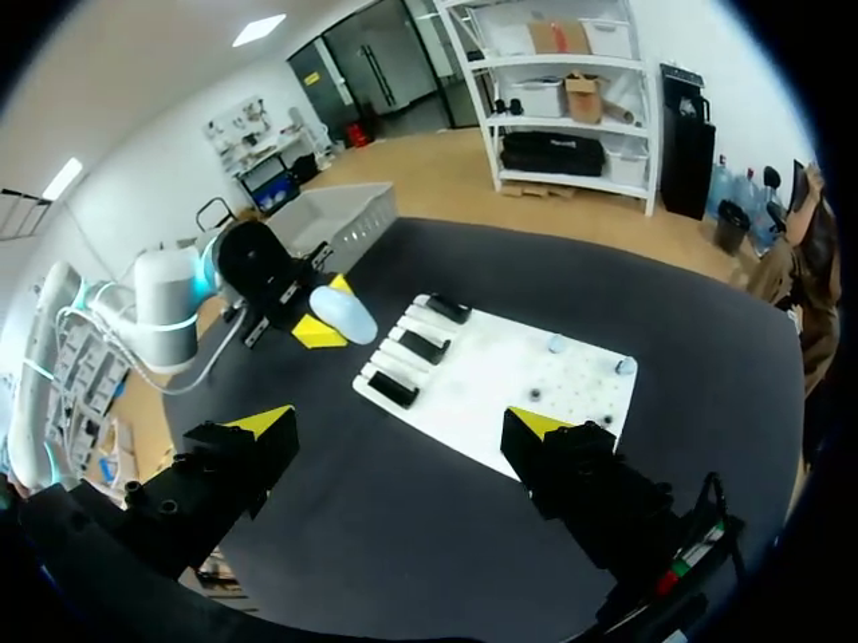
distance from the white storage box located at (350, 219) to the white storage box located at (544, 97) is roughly 154.5 cm
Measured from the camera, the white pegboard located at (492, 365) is 29.6 cm away.
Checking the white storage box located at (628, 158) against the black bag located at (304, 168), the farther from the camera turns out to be the black bag.
